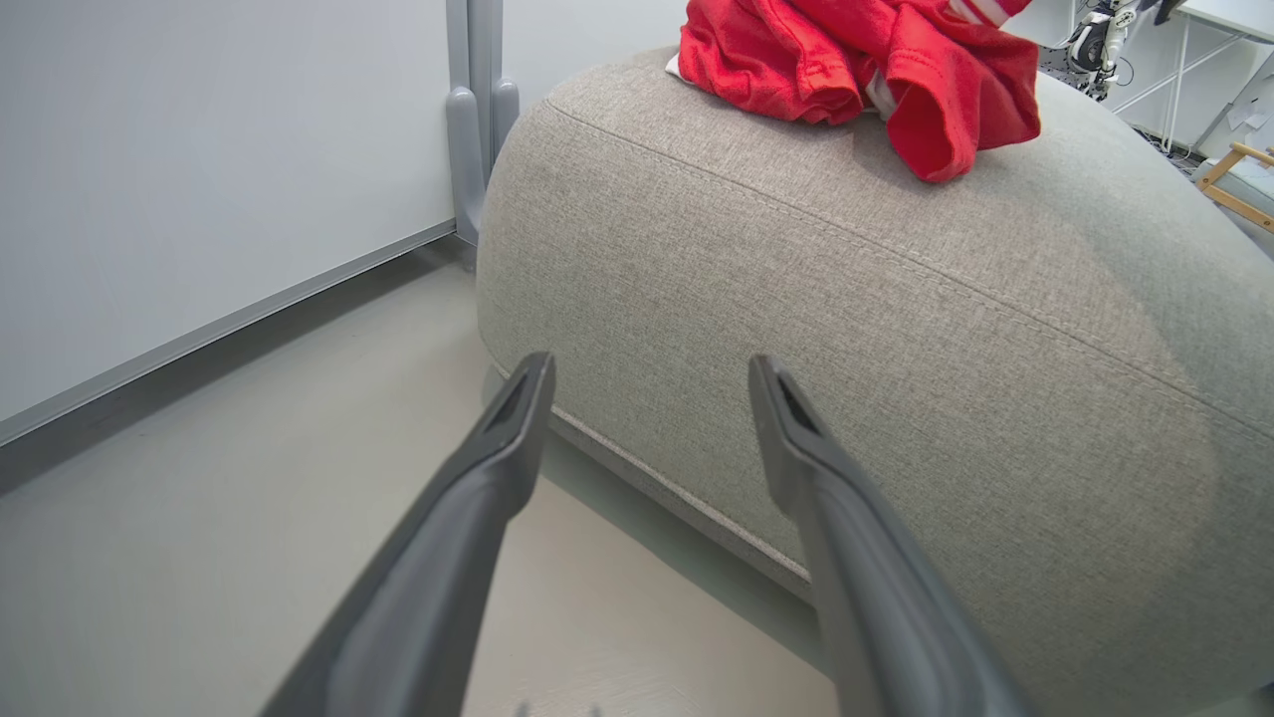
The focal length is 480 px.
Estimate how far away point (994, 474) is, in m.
0.228
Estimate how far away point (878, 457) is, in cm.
25.2
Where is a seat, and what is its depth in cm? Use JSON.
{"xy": [895, 349], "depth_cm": 23.2}
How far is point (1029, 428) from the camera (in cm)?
21.7
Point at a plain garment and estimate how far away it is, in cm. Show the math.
Position in the image: (765, 60)
Edge pixels: (706, 91), (1035, 91)
Size in pixels = 1035 - 706 = 329 px
True size ≈ 18.1 cm
Depth = focal length × true size / size in pixels = 480 × 18.1 / 329 = 26.4 cm
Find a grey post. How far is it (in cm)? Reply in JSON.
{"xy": [474, 119], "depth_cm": 56.5}
